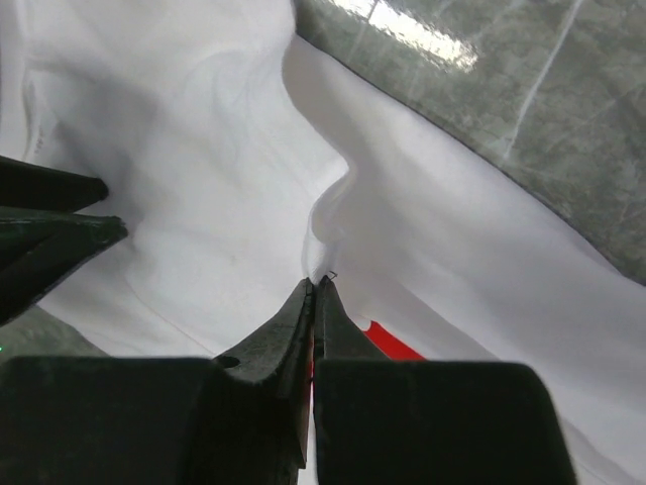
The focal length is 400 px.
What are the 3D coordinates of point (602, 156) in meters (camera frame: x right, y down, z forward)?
(0.101, -0.031, 0.147)

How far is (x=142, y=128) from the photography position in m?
0.228

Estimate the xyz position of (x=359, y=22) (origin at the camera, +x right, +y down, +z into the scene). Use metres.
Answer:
(0.012, -0.092, 0.167)

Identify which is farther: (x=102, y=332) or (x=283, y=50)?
(x=102, y=332)

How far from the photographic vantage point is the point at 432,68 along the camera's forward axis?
16.1cm

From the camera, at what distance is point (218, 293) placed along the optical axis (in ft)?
0.760

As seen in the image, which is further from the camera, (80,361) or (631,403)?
(631,403)

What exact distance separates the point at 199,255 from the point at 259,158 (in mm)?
76

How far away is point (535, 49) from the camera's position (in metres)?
0.145

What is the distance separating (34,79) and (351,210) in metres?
0.237

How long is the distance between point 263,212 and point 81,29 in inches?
5.99

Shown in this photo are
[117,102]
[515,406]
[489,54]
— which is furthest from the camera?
[117,102]

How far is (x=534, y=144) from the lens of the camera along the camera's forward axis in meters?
0.155

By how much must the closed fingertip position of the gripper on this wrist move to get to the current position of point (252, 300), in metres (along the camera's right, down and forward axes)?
(-0.038, 0.015, 0.072)

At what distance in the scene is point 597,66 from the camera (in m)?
0.139

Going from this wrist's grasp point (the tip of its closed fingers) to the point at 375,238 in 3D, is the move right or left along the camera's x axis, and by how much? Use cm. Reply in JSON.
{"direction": "right", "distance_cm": 2.7}

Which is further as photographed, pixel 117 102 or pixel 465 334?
pixel 117 102

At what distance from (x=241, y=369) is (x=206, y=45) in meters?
0.178

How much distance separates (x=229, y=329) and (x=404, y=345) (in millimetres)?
102

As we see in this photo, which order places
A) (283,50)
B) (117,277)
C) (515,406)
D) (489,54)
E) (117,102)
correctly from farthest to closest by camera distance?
(117,277) > (117,102) > (283,50) > (489,54) > (515,406)

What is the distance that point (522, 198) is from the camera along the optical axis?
0.159 meters

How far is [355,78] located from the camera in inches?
6.82

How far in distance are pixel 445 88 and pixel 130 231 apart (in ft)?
0.686

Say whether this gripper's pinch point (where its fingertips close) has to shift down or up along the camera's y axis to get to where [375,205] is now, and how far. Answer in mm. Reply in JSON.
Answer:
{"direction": "up", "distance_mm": 34}

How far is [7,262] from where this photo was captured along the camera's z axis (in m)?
0.191

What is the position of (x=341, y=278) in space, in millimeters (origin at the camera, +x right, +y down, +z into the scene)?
(5, 19, 196)

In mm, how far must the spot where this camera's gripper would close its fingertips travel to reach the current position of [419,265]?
59
